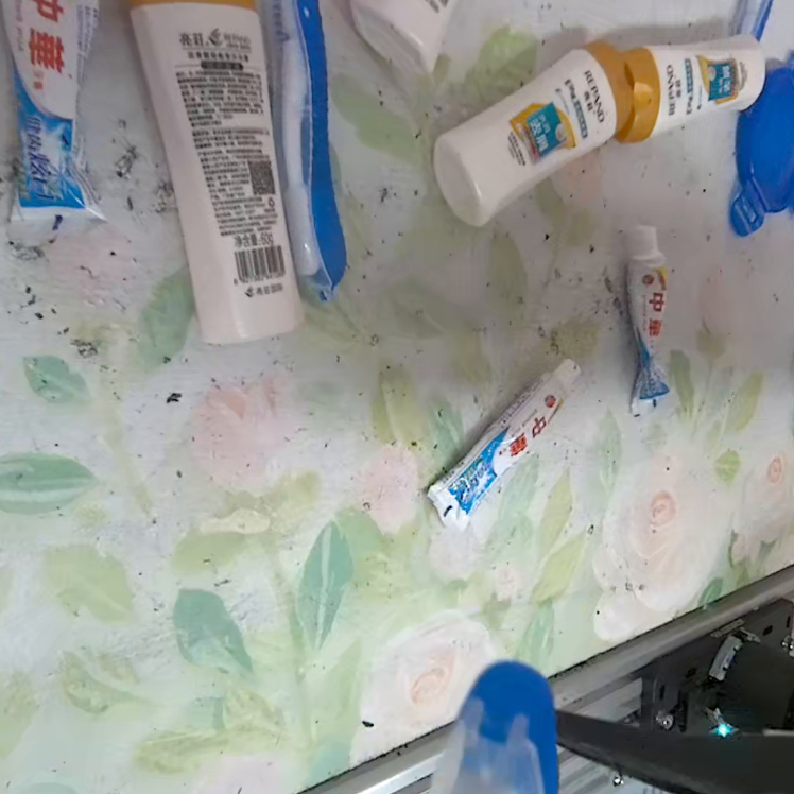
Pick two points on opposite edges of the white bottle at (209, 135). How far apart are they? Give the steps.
Real size ≈ 3.6 cm
Edge pixels: (164, 145), (272, 122)
Apparent size = √((272 - 164)² + (145 - 122)²) = 110 px
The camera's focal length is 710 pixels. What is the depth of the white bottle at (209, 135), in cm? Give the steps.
Depth = focal length · real size / apparent size = 710 · 3.6 / 110 = 23.2 cm
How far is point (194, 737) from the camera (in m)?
0.29
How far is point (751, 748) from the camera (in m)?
0.15
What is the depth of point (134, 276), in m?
0.25
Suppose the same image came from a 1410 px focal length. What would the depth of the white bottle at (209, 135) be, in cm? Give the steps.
Depth = focal length · real size / apparent size = 1410 · 3.6 / 110 = 46.1 cm
